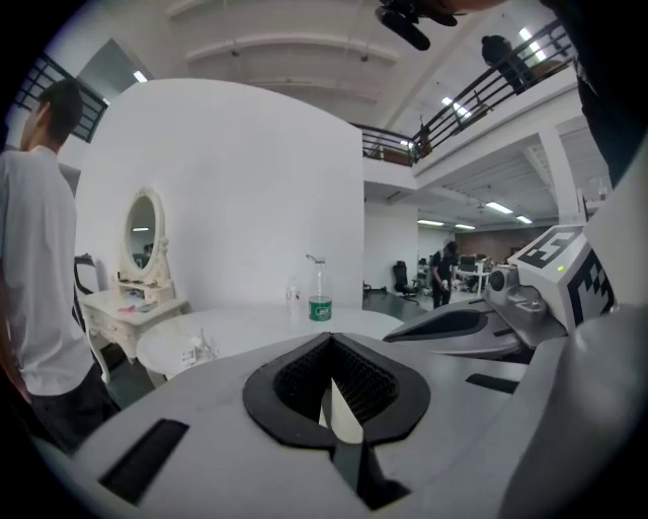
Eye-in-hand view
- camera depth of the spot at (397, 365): 6 cm.
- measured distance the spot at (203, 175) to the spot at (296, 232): 77 cm.
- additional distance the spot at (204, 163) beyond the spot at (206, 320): 18 cm.
